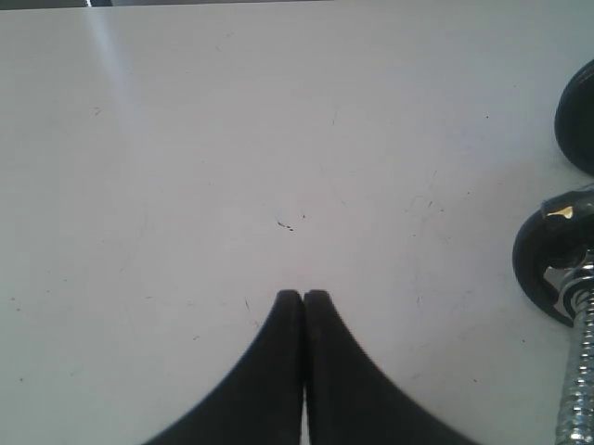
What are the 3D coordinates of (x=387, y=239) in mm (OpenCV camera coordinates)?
(60, 25, 299)

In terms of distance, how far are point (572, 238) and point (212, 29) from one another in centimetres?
49.8

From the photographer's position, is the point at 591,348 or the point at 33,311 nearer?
the point at 591,348

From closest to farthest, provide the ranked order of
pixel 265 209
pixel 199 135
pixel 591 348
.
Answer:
pixel 591 348, pixel 265 209, pixel 199 135

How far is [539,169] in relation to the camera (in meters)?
0.351

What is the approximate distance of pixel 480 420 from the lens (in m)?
0.211

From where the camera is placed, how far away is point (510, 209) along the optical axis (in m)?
0.319

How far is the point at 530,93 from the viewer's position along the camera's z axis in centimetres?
43.7

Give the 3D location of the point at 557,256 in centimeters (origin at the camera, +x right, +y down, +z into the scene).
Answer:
(12.7, 2.6, 22.4)

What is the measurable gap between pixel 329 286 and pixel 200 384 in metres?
0.089

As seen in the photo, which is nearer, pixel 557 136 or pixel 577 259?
pixel 577 259

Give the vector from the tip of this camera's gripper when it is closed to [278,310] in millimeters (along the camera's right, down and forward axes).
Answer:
(-5, -8, -17)

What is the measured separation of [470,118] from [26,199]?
36.6 cm

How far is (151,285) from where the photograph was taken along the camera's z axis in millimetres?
274

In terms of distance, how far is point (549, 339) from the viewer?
242 millimetres

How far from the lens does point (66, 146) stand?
1.280ft

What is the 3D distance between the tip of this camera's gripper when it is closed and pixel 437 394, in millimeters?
135

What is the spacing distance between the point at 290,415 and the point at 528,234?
0.657 feet

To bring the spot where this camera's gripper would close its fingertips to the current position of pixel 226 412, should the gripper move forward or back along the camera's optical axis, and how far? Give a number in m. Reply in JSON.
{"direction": "back", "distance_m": 0.053}

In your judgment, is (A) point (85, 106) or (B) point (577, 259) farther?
(A) point (85, 106)

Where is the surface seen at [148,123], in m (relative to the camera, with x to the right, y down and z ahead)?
(-0.132, -0.071, 0.415)

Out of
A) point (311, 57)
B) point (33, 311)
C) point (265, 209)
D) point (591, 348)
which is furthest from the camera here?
point (311, 57)

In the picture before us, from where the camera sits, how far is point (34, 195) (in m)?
0.341

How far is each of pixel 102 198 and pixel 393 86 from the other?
289mm

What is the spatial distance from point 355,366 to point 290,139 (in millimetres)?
321

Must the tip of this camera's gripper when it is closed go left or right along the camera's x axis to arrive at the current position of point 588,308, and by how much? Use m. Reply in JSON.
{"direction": "right", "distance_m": 0.132}

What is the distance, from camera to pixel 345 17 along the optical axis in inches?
23.60
